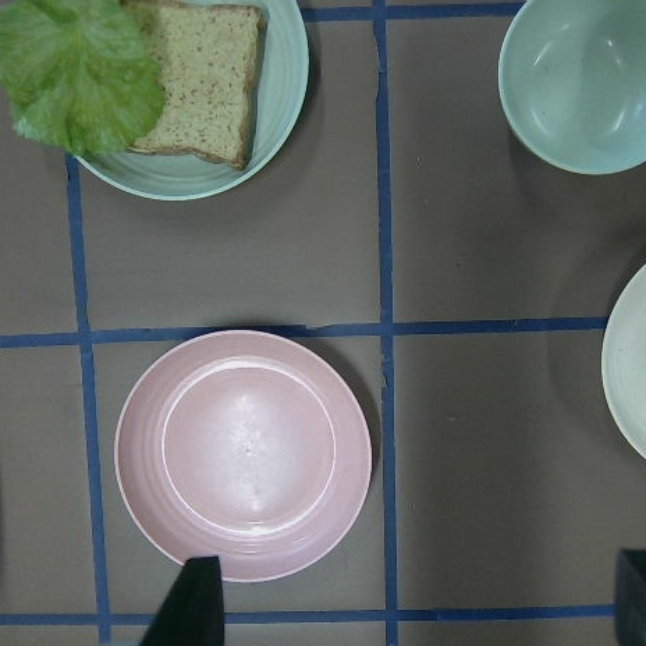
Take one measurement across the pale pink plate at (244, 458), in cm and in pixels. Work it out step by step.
Physical size: about 20.6 cm
Edge pixels: (123, 413), (365, 496)
Apparent size = sqrt((365 - 123)^2 + (496 - 413)^2) = 256 px
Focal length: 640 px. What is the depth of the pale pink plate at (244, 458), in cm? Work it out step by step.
Distance from the camera = focal length * physical size / apparent size = 640 * 20.6 / 256 = 51.5 cm
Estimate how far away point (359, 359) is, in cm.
51.8
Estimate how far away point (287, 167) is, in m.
0.501
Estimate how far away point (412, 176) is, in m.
0.501
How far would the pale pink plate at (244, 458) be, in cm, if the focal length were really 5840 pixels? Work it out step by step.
Distance from the camera = focal length * physical size / apparent size = 5840 * 20.6 / 256 = 469.9 cm
